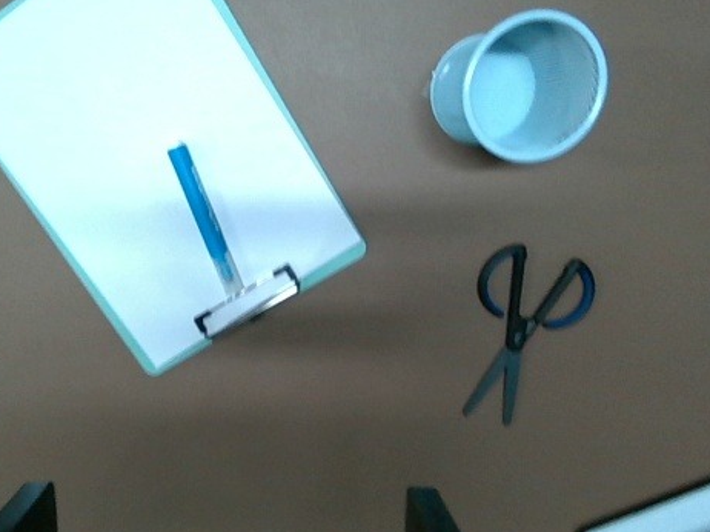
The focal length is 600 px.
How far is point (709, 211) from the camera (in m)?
0.48
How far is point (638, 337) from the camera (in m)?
0.51
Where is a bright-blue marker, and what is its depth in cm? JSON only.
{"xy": [182, 159], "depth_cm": 46.4}
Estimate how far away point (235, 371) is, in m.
0.53
